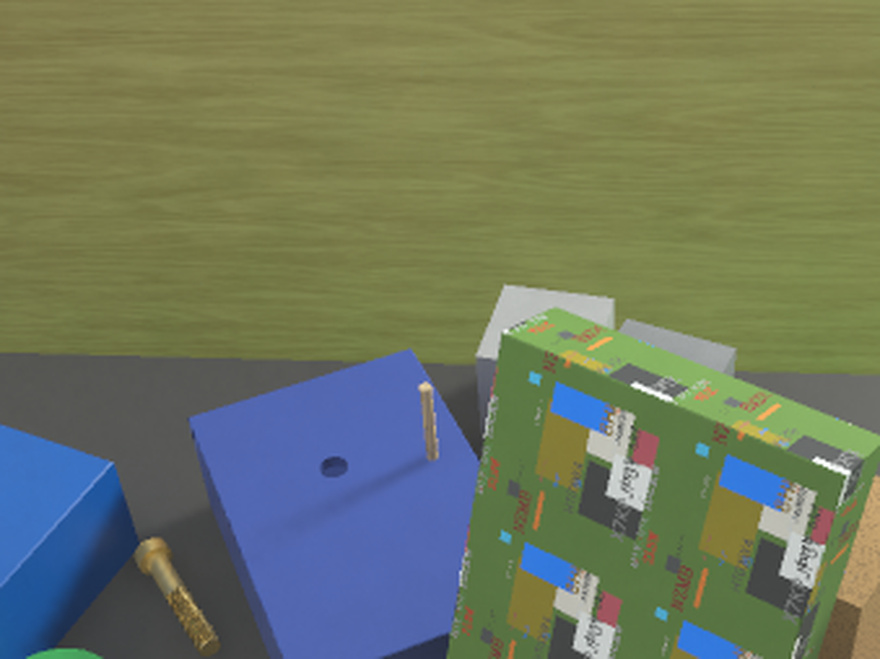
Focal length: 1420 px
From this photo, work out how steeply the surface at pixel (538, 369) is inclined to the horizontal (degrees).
70

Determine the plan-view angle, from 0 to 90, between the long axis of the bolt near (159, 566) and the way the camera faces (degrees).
28

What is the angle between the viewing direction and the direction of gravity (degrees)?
50

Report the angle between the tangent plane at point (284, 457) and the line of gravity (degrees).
90

